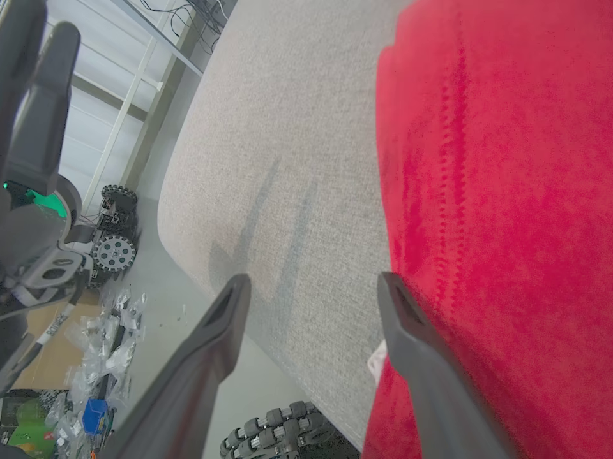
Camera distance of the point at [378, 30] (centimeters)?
17.9 centimeters.
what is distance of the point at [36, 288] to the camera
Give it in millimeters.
143 millimeters.
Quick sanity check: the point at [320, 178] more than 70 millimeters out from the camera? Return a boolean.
True
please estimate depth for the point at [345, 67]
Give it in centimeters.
19.3 centimeters.
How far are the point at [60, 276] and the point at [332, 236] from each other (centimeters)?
13.4 centimeters.
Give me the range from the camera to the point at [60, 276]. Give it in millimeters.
152 millimeters.
